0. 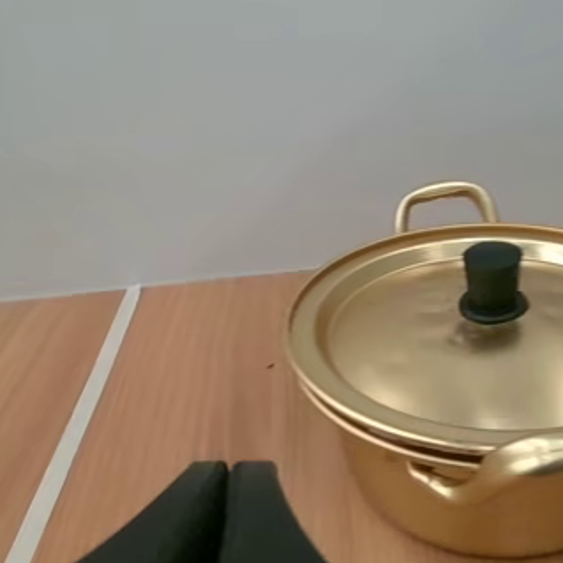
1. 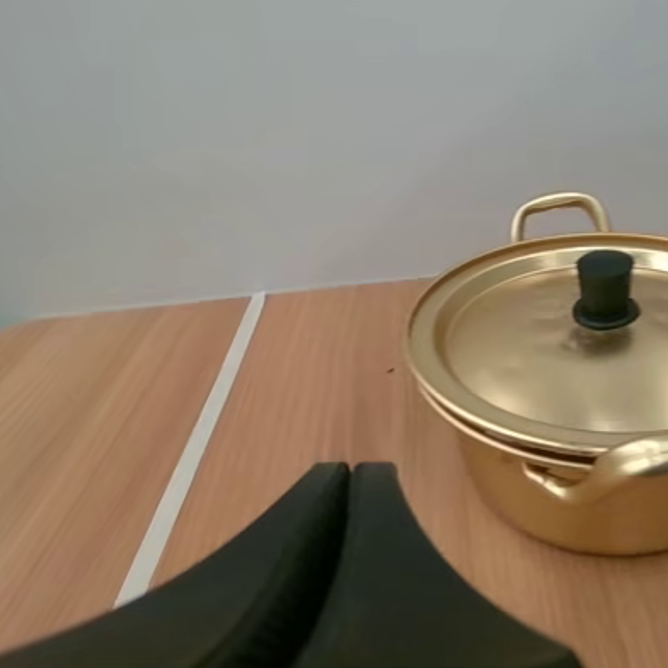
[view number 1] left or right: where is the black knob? right
